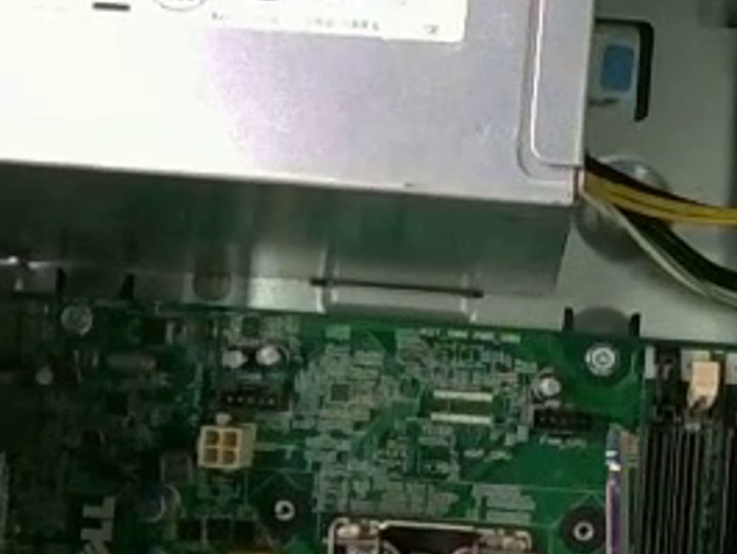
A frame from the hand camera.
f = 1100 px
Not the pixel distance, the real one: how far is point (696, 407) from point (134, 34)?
Measured in 3D, the distance from point (696, 407) to point (134, 34) is 0.169 m.
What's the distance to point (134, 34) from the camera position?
Point (134, 34) is at a depth of 0.146 m.
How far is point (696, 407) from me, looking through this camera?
Relative to the camera, point (696, 407) sits at a depth of 0.261 m.
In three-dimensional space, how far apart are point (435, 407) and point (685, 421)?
Point (435, 407) and point (685, 421) sit about 0.063 m from each other.
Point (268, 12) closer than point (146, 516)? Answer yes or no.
yes
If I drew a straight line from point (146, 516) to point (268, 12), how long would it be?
Measured in 3D, the distance from point (146, 516) to point (268, 12) is 0.171 m.
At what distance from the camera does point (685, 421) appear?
The photo places point (685, 421) at a depth of 0.264 m.
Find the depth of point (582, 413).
Along the camera's viewing axis, point (582, 413) is 0.269 m out.
